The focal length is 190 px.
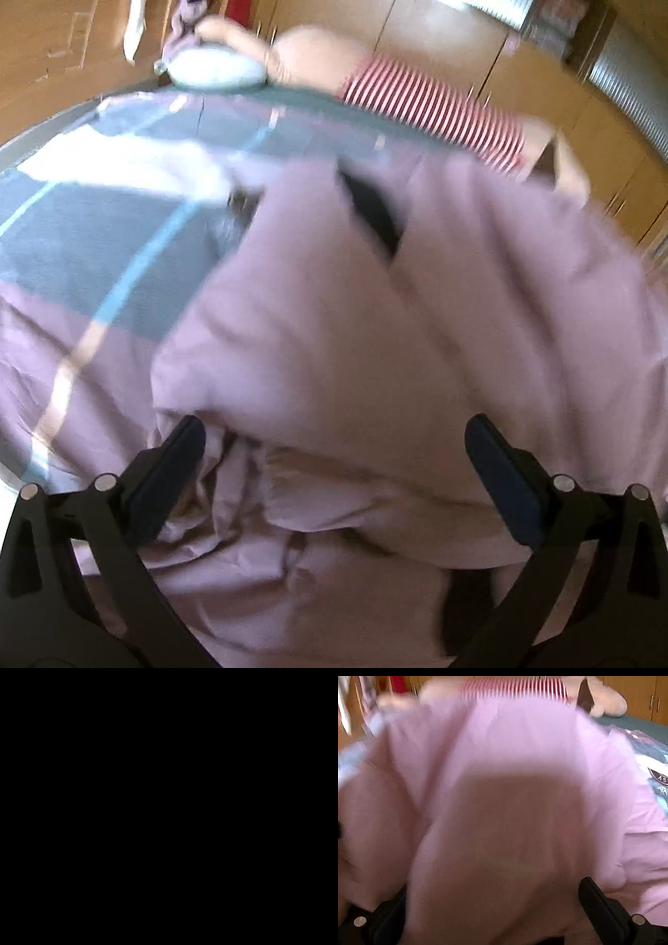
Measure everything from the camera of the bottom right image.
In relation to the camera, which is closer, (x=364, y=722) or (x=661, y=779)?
(x=661, y=779)

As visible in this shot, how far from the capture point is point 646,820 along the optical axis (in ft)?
0.49

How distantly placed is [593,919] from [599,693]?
88.8cm

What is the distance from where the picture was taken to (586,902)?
91 millimetres

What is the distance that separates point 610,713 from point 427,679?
1.08 m

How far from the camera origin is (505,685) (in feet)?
2.57

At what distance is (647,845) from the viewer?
0.428ft

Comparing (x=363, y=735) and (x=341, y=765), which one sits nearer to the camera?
(x=341, y=765)

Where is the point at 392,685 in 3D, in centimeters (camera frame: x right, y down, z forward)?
(-65.4, -77.1, 82.4)

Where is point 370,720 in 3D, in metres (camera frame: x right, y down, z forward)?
(-0.663, -0.471, 0.723)

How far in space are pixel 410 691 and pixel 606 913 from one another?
1.42 m

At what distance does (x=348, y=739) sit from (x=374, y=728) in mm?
142

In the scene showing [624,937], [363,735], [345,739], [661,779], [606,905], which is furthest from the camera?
[363,735]

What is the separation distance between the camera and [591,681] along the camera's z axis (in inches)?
25.99

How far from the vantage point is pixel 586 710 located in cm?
67.1

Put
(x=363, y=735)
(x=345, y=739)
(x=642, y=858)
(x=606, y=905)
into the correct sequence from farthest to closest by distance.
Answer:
1. (x=363, y=735)
2. (x=345, y=739)
3. (x=642, y=858)
4. (x=606, y=905)

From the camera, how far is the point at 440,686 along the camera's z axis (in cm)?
78.7

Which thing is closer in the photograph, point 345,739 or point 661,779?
point 661,779

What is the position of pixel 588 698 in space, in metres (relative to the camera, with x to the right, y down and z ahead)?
(0.355, -0.474, 0.642)

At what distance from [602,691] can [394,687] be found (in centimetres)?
112.3

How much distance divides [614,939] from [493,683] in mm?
1007

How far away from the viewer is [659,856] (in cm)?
11.7

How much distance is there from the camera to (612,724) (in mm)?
607
